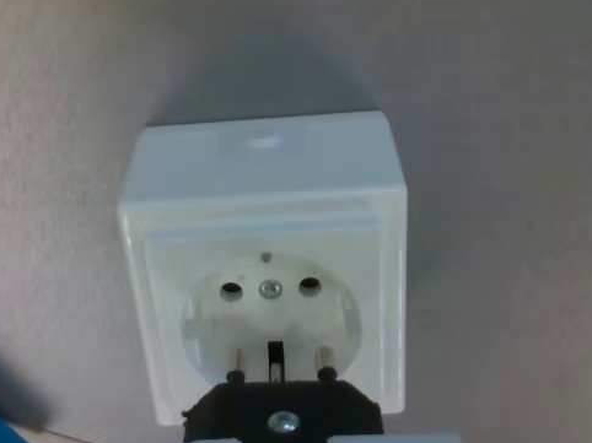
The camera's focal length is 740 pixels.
Along the viewing direction, how far away is the spot at [90, 363]? Answer: 9.0 inches
How far does the spot at [25, 75] lie from the point of view of this shot? Answer: 7.4 inches
In this picture, how far from the camera is the spot at [494, 38]? Answer: 7.4 inches
From where the camera stands, is the spot at [514, 361] or the spot at [428, 141] closer? Answer: the spot at [428, 141]
What's the camera's distance to the spot at [0, 273]? Answer: 8.4 inches
Measure the spot at [90, 363] to the spot at [514, 361], straight line. Answer: 5.1 inches
